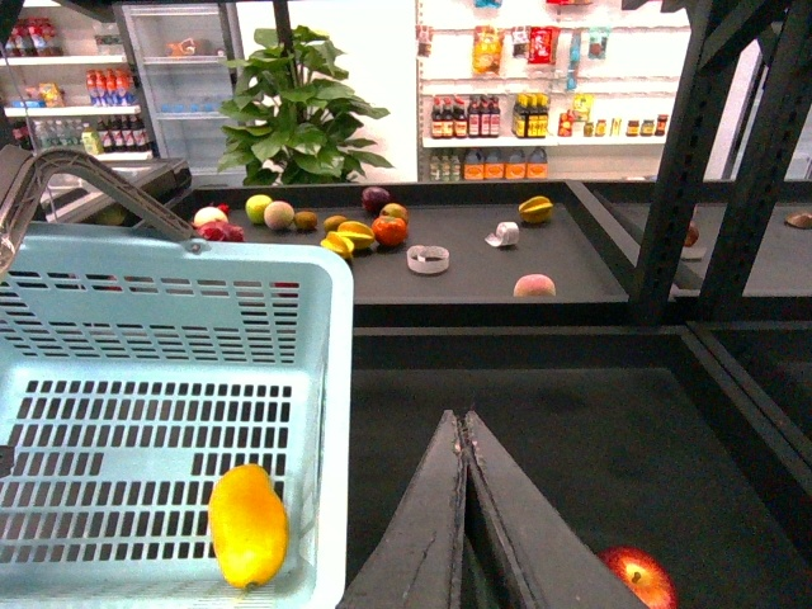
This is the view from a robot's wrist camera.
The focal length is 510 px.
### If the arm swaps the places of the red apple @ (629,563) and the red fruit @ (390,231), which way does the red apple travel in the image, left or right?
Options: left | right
left

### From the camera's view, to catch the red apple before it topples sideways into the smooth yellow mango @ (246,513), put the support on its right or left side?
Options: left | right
left

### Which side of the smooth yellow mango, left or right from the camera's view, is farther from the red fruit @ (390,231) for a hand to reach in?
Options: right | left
left

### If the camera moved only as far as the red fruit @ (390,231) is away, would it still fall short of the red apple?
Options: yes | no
no

